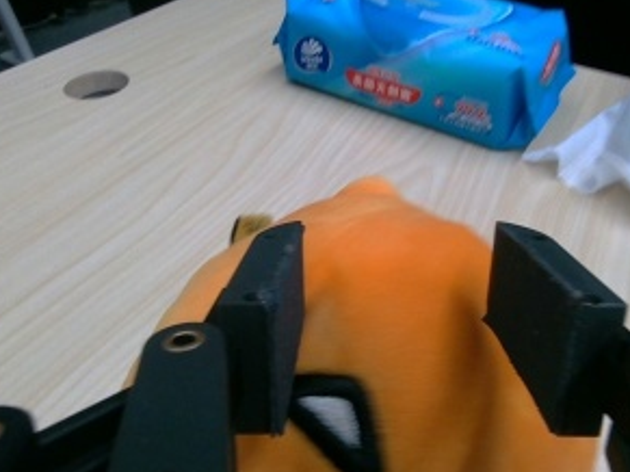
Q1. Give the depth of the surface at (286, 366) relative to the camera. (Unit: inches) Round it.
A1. About 3 inches.

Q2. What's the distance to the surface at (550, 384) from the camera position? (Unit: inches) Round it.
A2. About 3 inches.

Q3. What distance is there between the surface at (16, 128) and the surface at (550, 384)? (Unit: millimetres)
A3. About 393 millimetres.

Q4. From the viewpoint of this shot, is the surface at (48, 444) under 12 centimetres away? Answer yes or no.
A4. Yes.

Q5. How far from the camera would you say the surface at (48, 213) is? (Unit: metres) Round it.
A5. About 0.29 metres.

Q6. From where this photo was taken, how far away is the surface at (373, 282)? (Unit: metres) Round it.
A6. About 0.12 metres.

